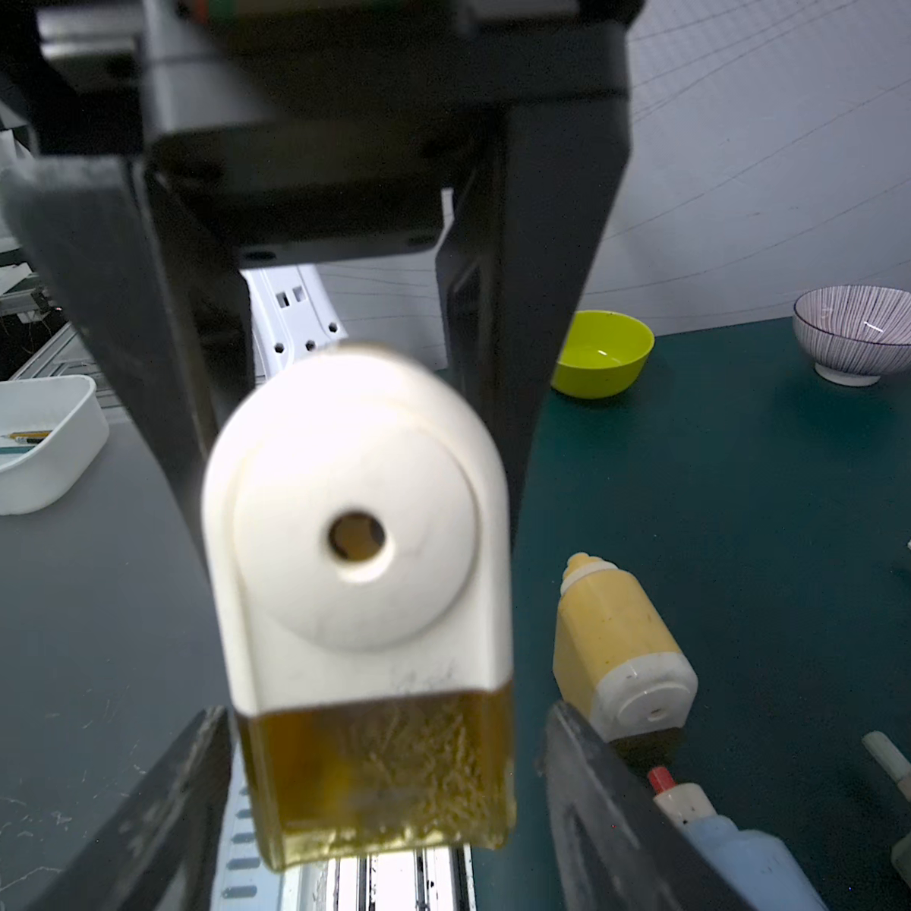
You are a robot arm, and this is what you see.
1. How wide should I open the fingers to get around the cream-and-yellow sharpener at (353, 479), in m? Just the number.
0.044
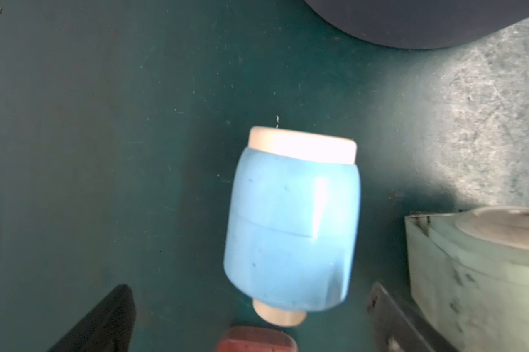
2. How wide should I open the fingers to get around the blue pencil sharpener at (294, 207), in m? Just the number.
0.054
